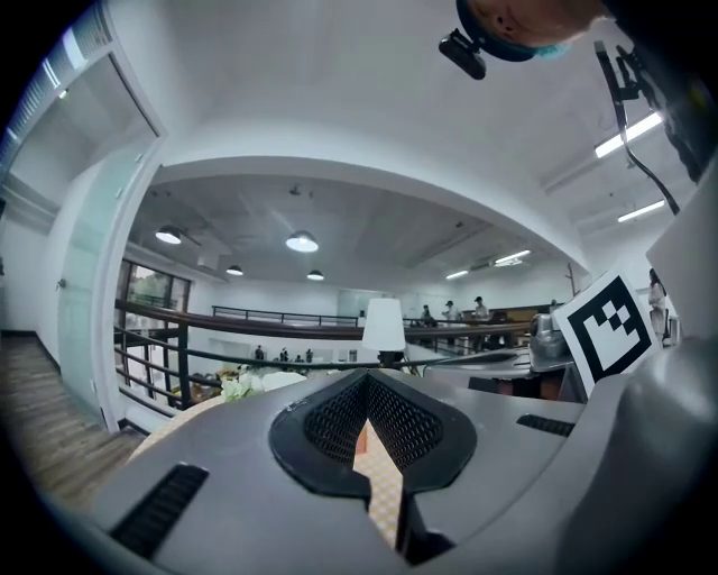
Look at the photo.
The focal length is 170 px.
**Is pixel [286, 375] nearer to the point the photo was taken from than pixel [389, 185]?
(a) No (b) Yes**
(b) Yes

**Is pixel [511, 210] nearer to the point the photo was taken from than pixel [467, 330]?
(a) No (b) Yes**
(a) No

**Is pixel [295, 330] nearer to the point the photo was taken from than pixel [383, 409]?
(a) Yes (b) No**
(b) No

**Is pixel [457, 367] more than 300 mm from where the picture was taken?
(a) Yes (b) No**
(b) No

